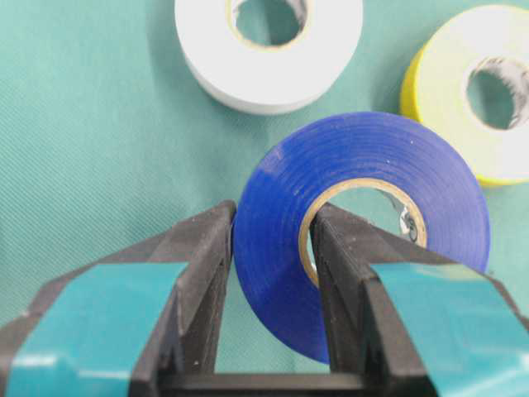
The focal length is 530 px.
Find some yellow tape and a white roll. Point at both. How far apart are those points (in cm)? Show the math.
Yellow tape: at (483, 39), depth ≈ 21.8 cm
White roll: at (256, 78), depth ≈ 20.9 cm
Gap in the image plane ≈ 9.7 cm
Depth gap = 21.8 - 20.9 = 0.9 cm
Total distance = √(gap in the image plane² + depth gap²) = √(9.7² + 0.9²) = 9.7 cm
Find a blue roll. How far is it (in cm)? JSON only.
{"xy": [388, 148], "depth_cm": 14.4}
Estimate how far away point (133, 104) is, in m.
0.224
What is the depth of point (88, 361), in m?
0.071
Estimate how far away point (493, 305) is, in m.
0.082
